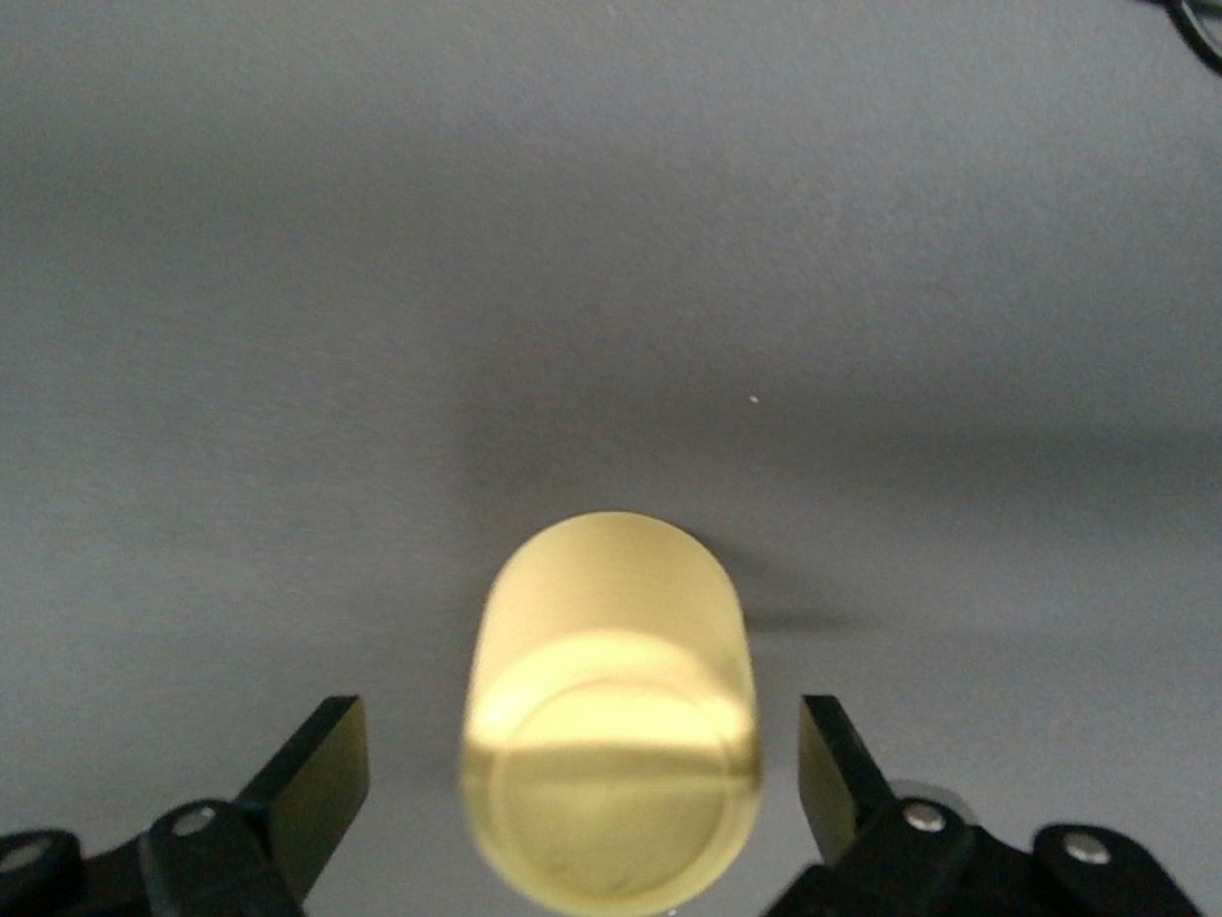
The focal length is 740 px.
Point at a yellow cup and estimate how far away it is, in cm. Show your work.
Position in the image: (608, 778)
Opposite edges: (466, 714), (755, 714)
Span in pixels = 755 - 466 = 289 px
Real span ≈ 5.6 cm
Depth = focal length * real span / span in pixels = 740 * 5.6 / 289 = 14.3 cm
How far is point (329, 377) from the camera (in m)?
0.211
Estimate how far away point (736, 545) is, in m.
0.216
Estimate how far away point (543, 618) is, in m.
0.152
